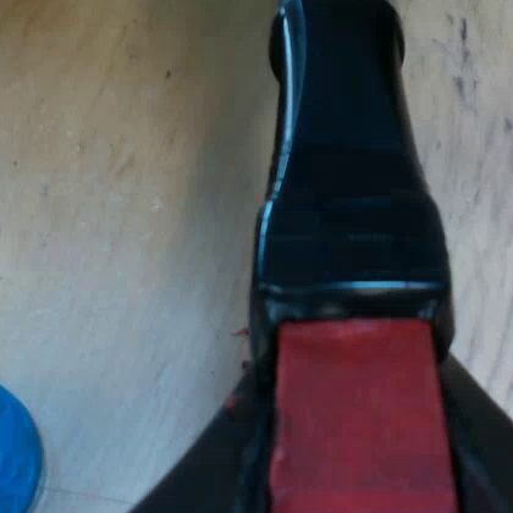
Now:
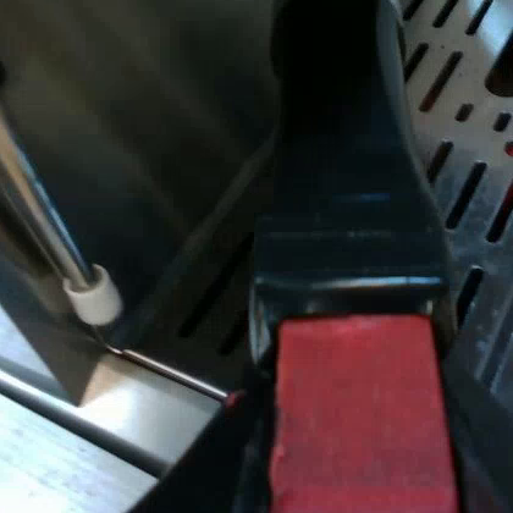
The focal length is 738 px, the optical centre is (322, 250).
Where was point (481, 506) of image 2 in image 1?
on the gripper
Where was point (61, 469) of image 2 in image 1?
out of view
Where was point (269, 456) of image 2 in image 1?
on the gripper
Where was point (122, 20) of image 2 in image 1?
out of view
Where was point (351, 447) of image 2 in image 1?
moved
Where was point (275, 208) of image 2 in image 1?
moved
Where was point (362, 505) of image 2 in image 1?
moved
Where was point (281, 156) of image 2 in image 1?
moved
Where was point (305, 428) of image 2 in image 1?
moved
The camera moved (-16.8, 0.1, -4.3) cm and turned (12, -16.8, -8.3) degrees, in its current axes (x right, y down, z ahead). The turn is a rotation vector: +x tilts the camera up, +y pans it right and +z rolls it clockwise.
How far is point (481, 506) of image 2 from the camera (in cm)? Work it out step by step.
Same point in image 1: it moves with the camera, so can't triangulate
Depth by eye ≈ 7.9 cm
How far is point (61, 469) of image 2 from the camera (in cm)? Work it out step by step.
Same point in image 1: out of view, so can't triangulate
Depth by eye ≈ 22.6 cm
